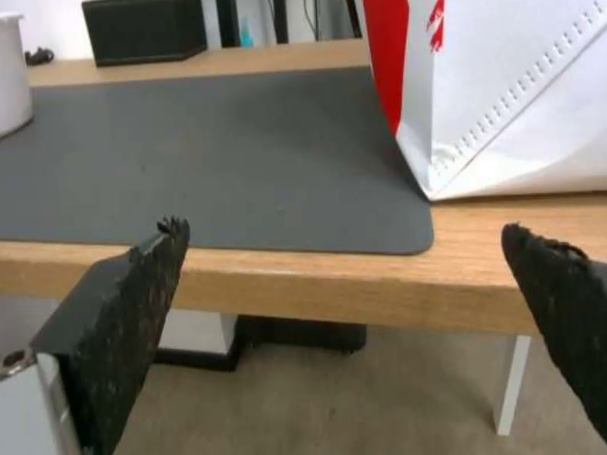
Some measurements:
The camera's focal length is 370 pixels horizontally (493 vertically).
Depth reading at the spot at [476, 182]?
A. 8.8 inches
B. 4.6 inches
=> A. 8.8 inches
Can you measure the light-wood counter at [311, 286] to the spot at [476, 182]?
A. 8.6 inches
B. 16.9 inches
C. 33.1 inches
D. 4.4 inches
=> D. 4.4 inches
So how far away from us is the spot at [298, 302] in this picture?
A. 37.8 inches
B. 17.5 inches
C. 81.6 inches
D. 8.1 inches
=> D. 8.1 inches
